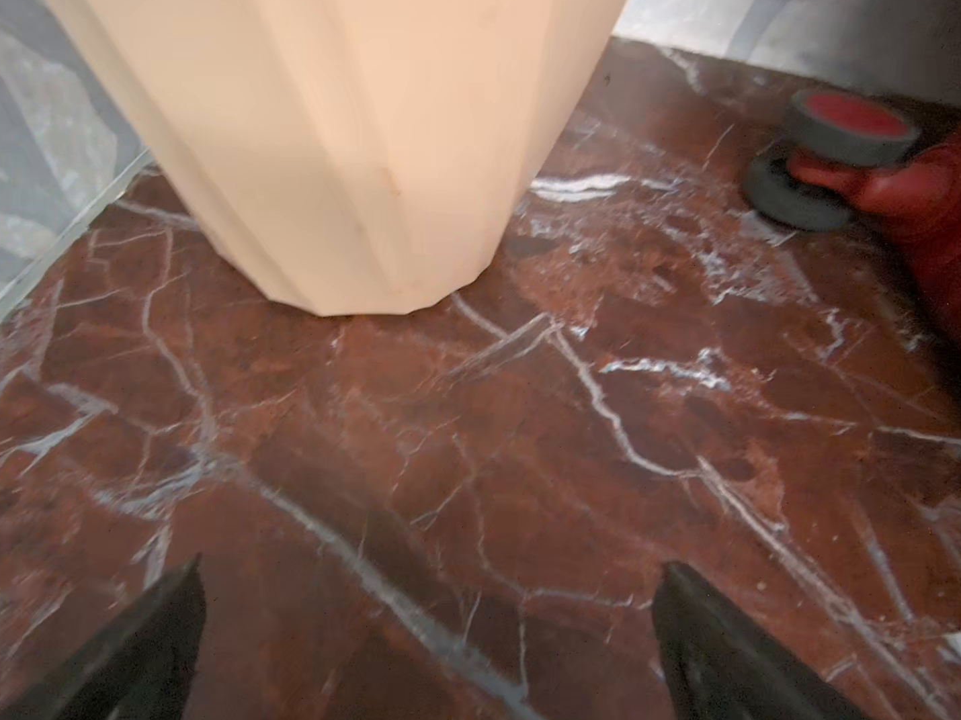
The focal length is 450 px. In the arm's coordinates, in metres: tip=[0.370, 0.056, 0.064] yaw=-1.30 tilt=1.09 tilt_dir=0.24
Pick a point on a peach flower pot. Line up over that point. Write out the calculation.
Peach flower pot: pixel (345, 140)
Going straight down, the gripper lands at: (416, 616)
Error right in the picture ≈ -0.023 m
Error up in the picture ≈ 0.085 m
Picture right, in the arm's axes = (cos(yaw), sin(yaw)) = (cos(-1.30), sin(-1.30)) = (0.267, -0.964)
Picture up, in the arm's axes = (-sin(yaw), cos(yaw)) = (0.964, 0.267)
Move = error right × picture right + error up × picture up = -0.023 × (0.267, -0.964) + 0.085 × (0.964, 0.267) = (0.076, 0.045) m
Target = tip + move = (0.370, 0.056) + (0.076, 0.045) = (0.446, 0.101) m
Length of the move = √(0.076² + 0.045²) = 0.088 m
Lined up to begin with (within 0.02 m)? 0.088 ≥ 0.02, so no
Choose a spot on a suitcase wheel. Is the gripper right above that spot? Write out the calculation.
Suitcase wheel: pixel (847, 125)
Going straight down, the gripper lands at: (416, 616)
Error right in the picture ≈ 0.204 m
Error up in the picture ≈ 0.188 m
Picture right, in the arm's axes = (cos(yaw), sin(yaw)) = (cos(-1.30), sin(-1.30)) = (0.267, -0.964)
Picture up, in the arm's axes = (-sin(yaw), cos(yaw)) = (0.964, 0.267)
Move = error right × picture right + error up × picture up = 0.204 × (0.267, -0.964) + 0.188 × (0.964, 0.267) = (0.236, -0.146) m
Target = tip + move = (0.370, 0.056) + (0.236, -0.146) = (0.606, -0.090) m
Length of the move = √(0.236² + (-0.146)²) = 0.278 m
Lined up (within 0.02 m)? 0.278 ≥ 0.02, so no
